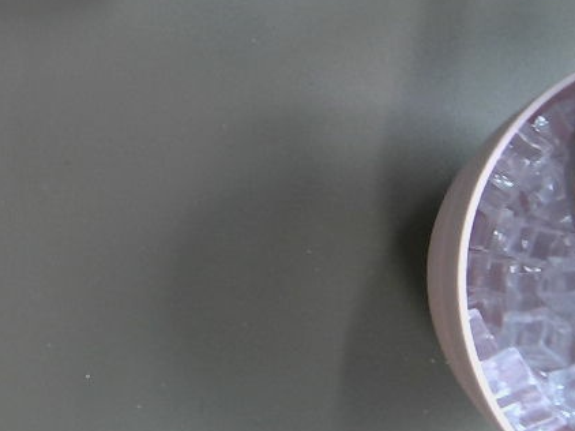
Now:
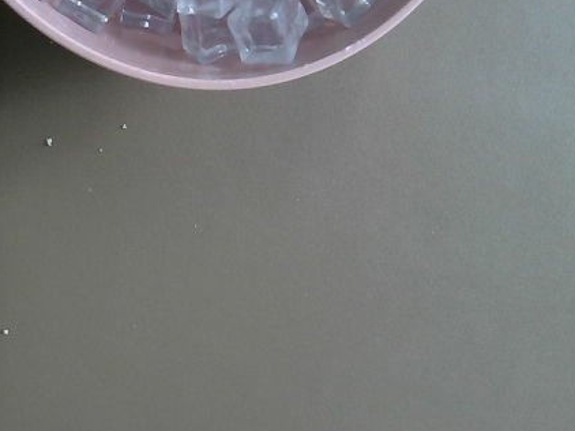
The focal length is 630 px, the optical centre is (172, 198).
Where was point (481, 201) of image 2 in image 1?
out of view
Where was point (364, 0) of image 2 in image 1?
out of view
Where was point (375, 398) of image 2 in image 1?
out of view
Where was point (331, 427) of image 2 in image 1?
out of view
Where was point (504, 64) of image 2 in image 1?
out of view
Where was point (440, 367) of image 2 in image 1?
out of view
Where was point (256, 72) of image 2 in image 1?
out of view
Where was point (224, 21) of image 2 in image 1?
out of view
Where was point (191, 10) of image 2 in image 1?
out of view
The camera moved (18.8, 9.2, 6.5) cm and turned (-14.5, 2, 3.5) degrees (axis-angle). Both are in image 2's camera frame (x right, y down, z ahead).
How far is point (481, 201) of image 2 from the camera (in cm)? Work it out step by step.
In image 1: out of view, so can't triangulate
Depth ≈ 33.8 cm
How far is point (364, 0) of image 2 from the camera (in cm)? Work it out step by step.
In image 1: out of view, so can't triangulate
Depth ≈ 23.4 cm
